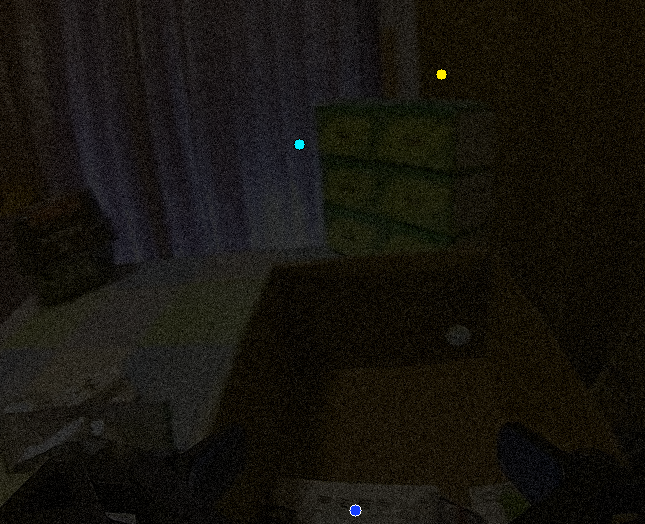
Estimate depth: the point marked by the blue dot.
10.6 inches.

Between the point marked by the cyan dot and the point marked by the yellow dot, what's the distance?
36.6 inches.

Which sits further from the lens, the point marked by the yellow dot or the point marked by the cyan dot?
The point marked by the cyan dot.

